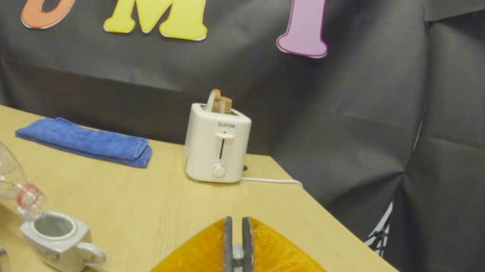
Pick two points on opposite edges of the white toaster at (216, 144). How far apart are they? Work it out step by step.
True span ≈ 13.8 cm
Endpoints: (185, 139), (246, 149)
Apparent span = √((246 - 185)² + (149 - 139)²) = 62 px
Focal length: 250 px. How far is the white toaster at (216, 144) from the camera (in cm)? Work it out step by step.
Distance from the camera = focal length × true span / apparent span = 250 × 13.8 / 62 = 55.6 cm
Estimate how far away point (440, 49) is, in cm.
54.3
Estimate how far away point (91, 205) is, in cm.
33.5
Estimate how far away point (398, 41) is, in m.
0.630
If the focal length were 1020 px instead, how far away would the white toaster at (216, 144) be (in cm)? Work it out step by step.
Distance from the camera = focal length × true span / apparent span = 1020 × 13.8 / 62 = 227.0 cm
